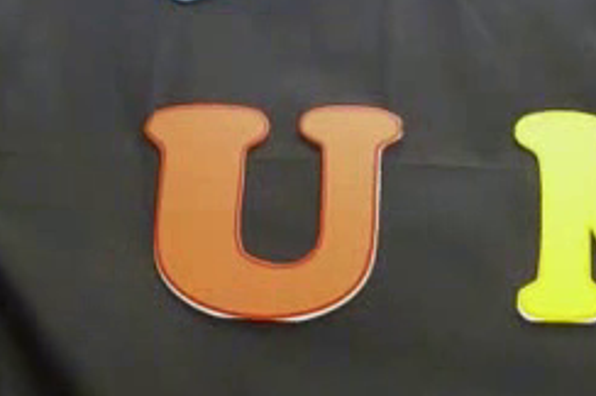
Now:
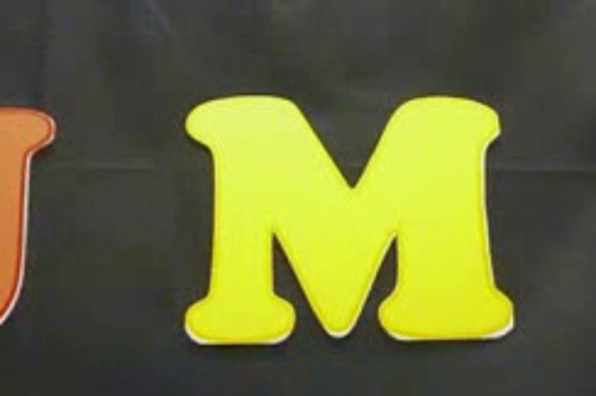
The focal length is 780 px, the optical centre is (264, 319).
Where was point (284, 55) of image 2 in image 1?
[592, 77]
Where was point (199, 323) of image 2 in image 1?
[529, 303]
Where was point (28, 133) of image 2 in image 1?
[378, 129]
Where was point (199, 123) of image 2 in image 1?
[525, 132]
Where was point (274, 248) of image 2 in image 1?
[591, 242]
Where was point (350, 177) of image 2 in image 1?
out of view
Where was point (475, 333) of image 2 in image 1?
out of view
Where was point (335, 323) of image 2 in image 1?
out of view
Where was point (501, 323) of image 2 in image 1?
out of view
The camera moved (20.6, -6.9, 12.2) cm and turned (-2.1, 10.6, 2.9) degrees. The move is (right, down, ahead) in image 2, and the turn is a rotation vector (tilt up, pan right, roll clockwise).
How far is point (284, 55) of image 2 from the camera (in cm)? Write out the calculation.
In image 1: (592, 77)
Lens distortion: too large to triangulate
Estimated depth ≈ 80.2 cm
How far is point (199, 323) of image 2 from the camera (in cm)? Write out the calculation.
In image 1: (529, 303)
Lens distortion: too large to triangulate
Estimated depth ≈ 78.1 cm
